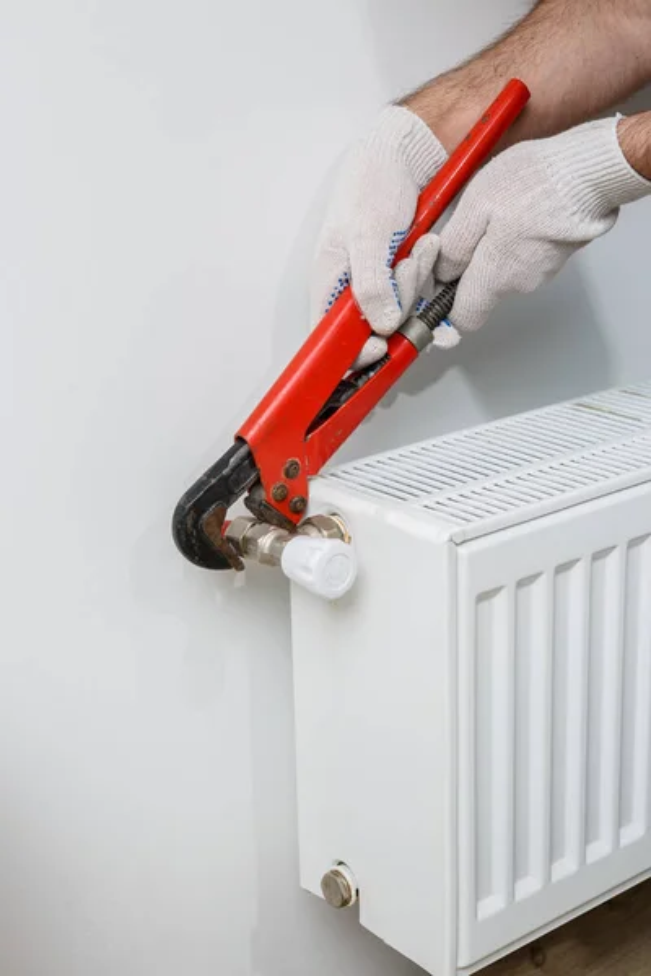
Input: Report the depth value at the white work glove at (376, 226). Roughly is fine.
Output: Around 121 cm
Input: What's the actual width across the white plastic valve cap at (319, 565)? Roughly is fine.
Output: Around 4 cm
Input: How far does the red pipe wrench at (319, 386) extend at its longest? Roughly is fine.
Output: Around 39 cm
